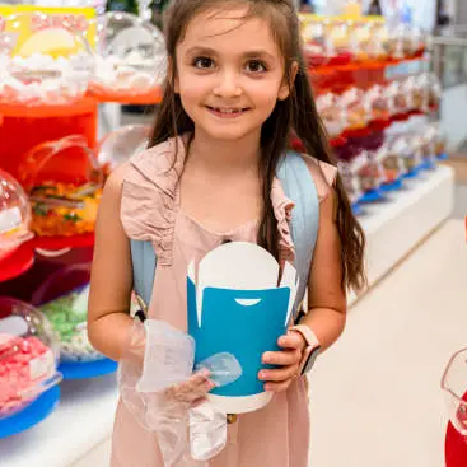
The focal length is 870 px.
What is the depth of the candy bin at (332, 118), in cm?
535.2
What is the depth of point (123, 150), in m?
3.758
